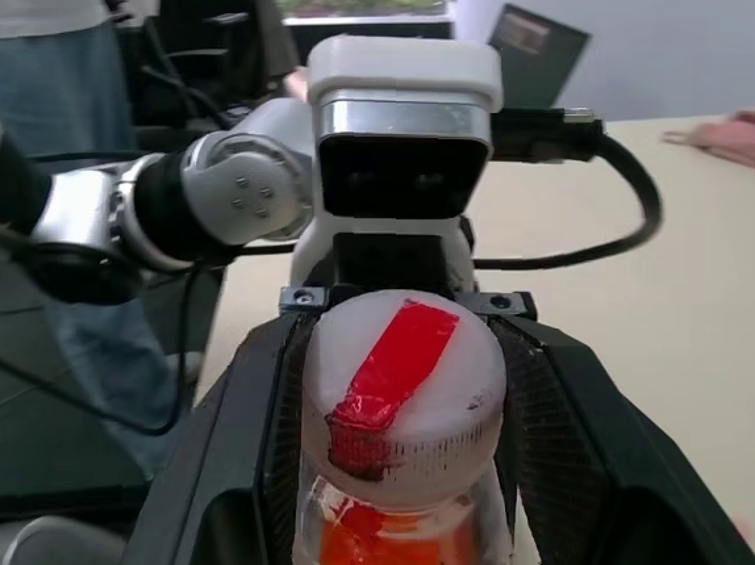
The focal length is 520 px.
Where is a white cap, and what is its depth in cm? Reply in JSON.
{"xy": [439, 442], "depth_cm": 8.3}
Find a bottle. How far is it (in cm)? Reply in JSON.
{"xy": [401, 517], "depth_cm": 9.7}
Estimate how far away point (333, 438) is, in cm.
8.4
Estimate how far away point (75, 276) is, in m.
0.28
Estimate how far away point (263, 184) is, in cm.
24.4
